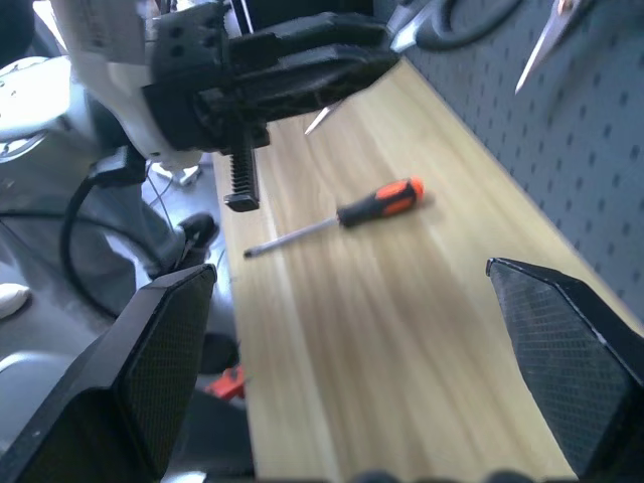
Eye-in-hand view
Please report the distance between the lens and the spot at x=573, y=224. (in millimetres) Around 335 mm.
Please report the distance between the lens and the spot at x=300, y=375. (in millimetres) Around 288 mm.
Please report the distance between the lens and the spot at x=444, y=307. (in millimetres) Around 309 mm.
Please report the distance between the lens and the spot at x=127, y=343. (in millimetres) Around 66 mm.
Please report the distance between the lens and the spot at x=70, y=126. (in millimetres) Around 199 mm.
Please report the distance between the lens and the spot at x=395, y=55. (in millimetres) Around 165 mm.
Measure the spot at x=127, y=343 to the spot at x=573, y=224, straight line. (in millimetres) Around 368 mm.
